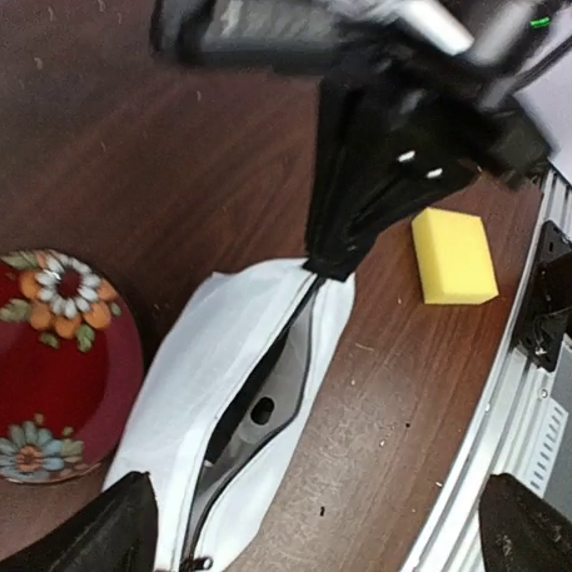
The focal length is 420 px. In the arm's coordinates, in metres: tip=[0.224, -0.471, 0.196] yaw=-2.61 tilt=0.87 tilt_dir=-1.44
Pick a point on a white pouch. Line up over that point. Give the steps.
White pouch: at (249, 346)
Where the gripper would land: (223, 465)
Offset right in the picture ≈ 0.008 m
Offset up in the picture ≈ 0.059 m
Picture right, in the arm's axes = (cos(yaw), sin(yaw)) = (cos(-2.61), sin(-2.61)) = (-0.862, -0.507)
Picture up, in the arm's axes = (-sin(yaw), cos(yaw)) = (0.507, -0.862)
Move = offset right × picture right + offset up × picture up = 0.008 × (-0.862, -0.507) + 0.059 × (0.507, -0.862) = (0.023, -0.055) m
Goal = tip + move = (0.224, -0.471) + (0.023, -0.055) = (0.247, -0.526) m
Length of the move = √(0.023² + (-0.055)²) = 0.060 m
Lined up before moving (within 0.02 m)? 0.060 ≥ 0.02, so no
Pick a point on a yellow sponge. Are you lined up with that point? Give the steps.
Yellow sponge: at (456, 264)
Where the gripper would land: (223, 465)
Offset right in the picture ≈ 0.205 m
Offset up in the picture ≈ 0.161 m
Picture right, in the arm's axes = (cos(yaw), sin(yaw)) = (cos(-2.61), sin(-2.61)) = (-0.862, -0.507)
Picture up, in the arm's axes = (-sin(yaw), cos(yaw)) = (0.507, -0.862)
Move = offset right × picture right + offset up × picture up = 0.205 × (-0.862, -0.507) + 0.161 × (0.507, -0.862) = (-0.095, -0.243) m
Goal = tip + move = (0.224, -0.471) + (-0.095, -0.243) = (0.129, -0.714) m
Length of the move = √((-0.095)² + (-0.243)²) = 0.261 m
Lined up (within 0.02 m)? 0.261 ≥ 0.02, so no
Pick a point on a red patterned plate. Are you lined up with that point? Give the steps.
Red patterned plate: at (38, 358)
Where the gripper would land: (223, 465)
Offset right in the picture ≈ -0.114 m
Offset up in the picture ≈ 0.051 m
Picture right, in the arm's axes = (cos(yaw), sin(yaw)) = (cos(-2.61), sin(-2.61)) = (-0.862, -0.507)
Picture up, in the arm's axes = (-sin(yaw), cos(yaw)) = (0.507, -0.862)
Move = offset right × picture right + offset up × picture up = -0.114 × (-0.862, -0.507) + 0.051 × (0.507, -0.862) = (0.124, 0.014) m
Goal = tip + move = (0.224, -0.471) + (0.124, 0.014) = (0.348, -0.457) m
Length of the move = √(0.124² + 0.014²) = 0.125 m
Lined up (within 0.02 m)? 0.125 ≥ 0.02, so no
